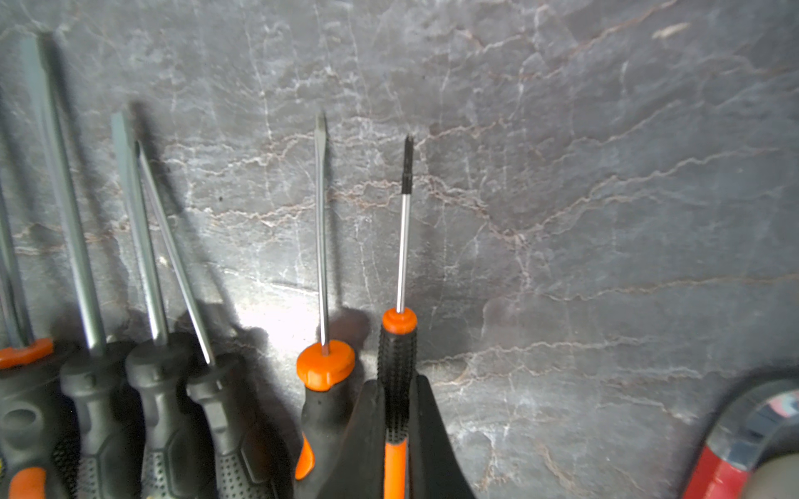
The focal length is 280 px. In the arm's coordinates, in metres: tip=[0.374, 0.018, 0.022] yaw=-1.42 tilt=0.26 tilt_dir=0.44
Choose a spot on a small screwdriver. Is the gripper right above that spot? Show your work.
Small screwdriver: pixel (398, 331)
Going straight down, the gripper lands at: (395, 400)
Gap right in the picture ≈ 0.000 m
Gap up in the picture ≈ 0.027 m
Picture right, in the arm's axes = (cos(yaw), sin(yaw)) = (cos(-1.42), sin(-1.42)) = (0.150, -0.989)
Picture up, in the arm's axes = (-sin(yaw), cos(yaw)) = (0.989, 0.150)
Move = gap right · picture right + gap up · picture up = 0.000 · (0.150, -0.989) + 0.027 · (0.989, 0.150) = (0.027, 0.004) m
New position = tip + move = (0.374, 0.018) + (0.027, 0.004) = (0.401, 0.022) m
Distance to move = √(0.027² + 0.004²) = 0.027 m
Lined up (within 0.02 m)? 0.027 ≥ 0.02, so no
